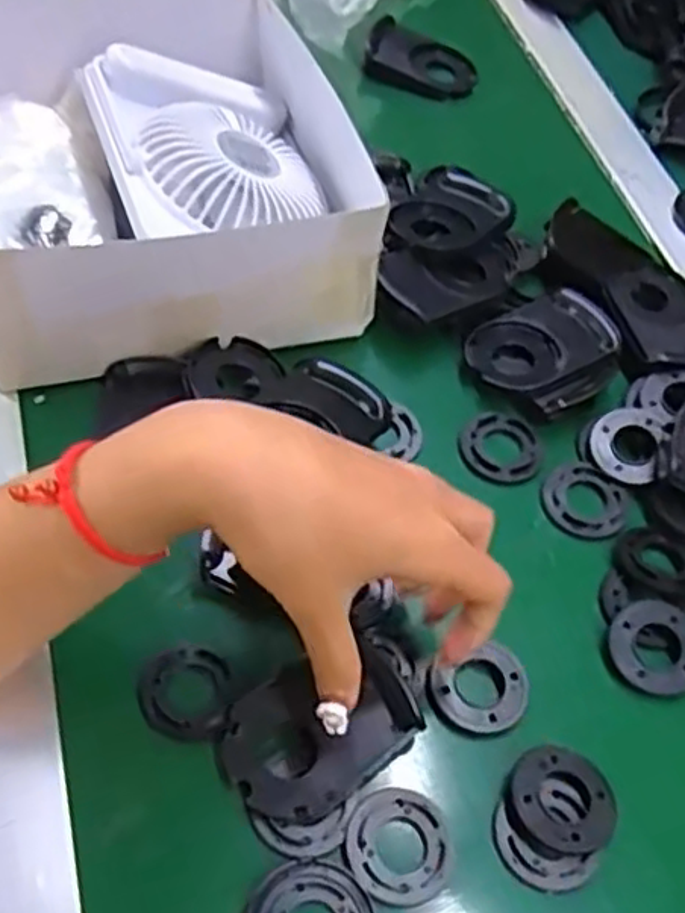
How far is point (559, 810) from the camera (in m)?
0.35
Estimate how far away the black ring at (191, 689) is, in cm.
36.8
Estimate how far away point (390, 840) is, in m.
0.34
